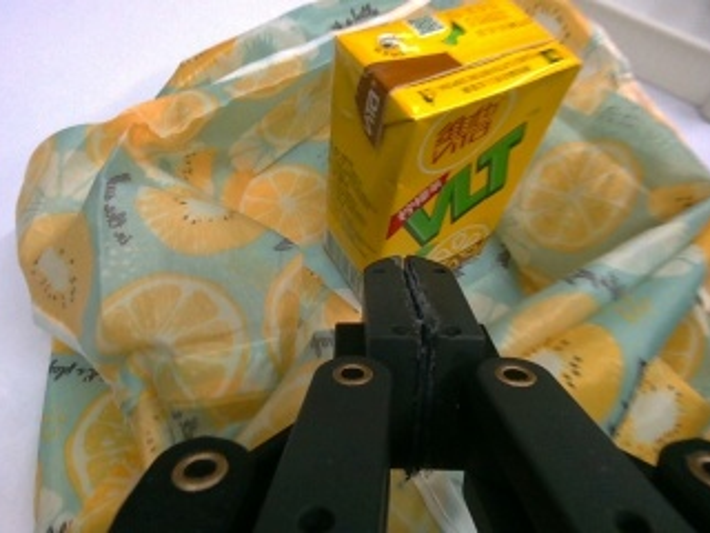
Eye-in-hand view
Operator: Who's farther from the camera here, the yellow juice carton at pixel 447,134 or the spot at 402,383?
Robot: I'd go with the yellow juice carton at pixel 447,134.
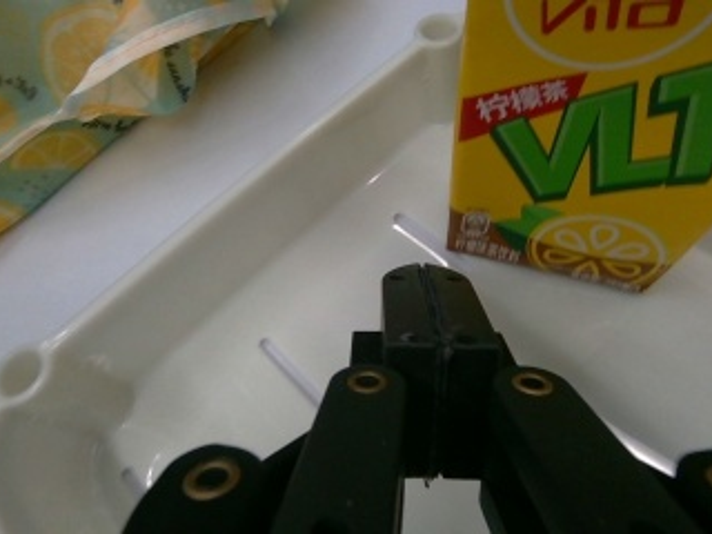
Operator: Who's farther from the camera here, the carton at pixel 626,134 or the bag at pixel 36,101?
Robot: I'd go with the bag.
